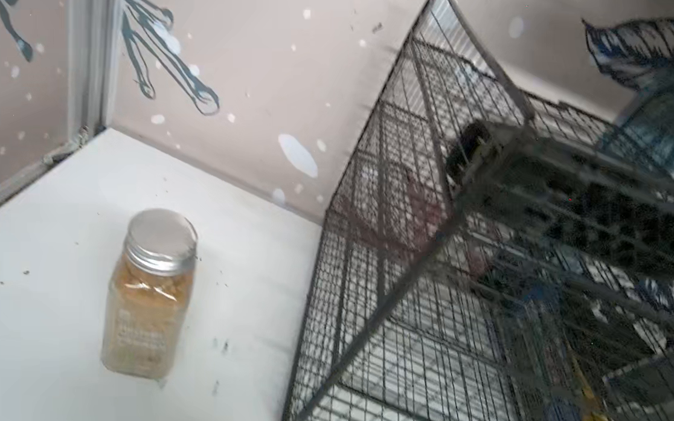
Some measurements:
Could you estimate how far point [177, 331] is from the camera?
=> approx. 9.9 inches
Say the depth of the spice jar at [150, 296].
=> approx. 8.9 inches
Point [271, 58] is less than 42 inches from camera, true?
=> yes
Is point [211, 365] or point [604, 52] the nearer one?
=> point [211, 365]
Please tell me the depth of point [600, 51] as seen from the camera.
=> approx. 18.1 inches
